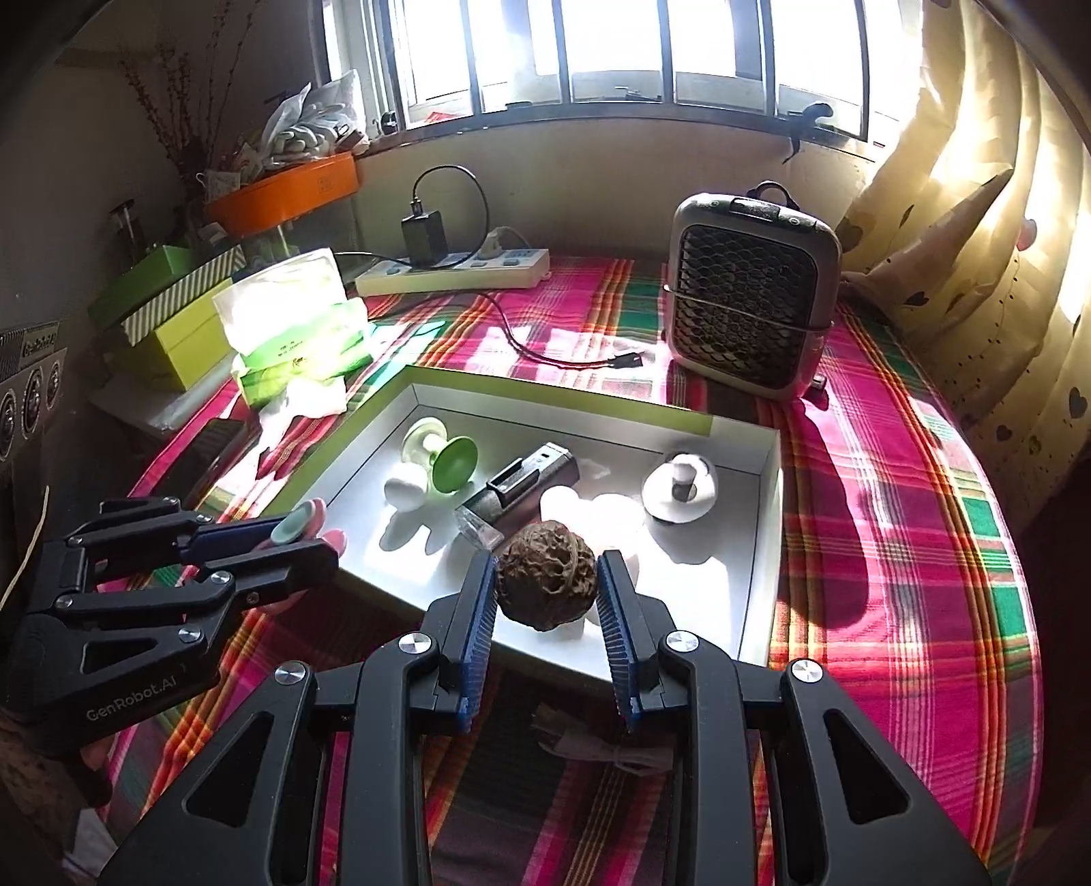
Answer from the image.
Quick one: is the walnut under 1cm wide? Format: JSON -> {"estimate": false}
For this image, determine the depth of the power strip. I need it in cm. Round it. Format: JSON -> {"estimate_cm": 43}
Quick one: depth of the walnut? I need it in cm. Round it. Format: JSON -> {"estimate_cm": 10}
